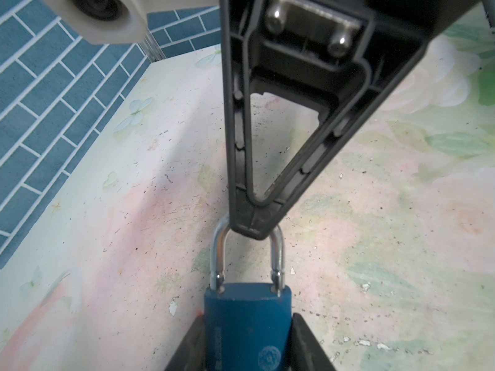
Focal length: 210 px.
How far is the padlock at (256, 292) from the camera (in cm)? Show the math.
True span ≈ 3.7 cm
Edges: (205, 292), (291, 292)
Span in pixels = 291 - 205 = 86 px
Distance = focal length · true span / span in pixels = 210 · 3.7 / 86 = 9.0 cm
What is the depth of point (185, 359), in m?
0.068
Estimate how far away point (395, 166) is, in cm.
21.9
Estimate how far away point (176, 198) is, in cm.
31.2
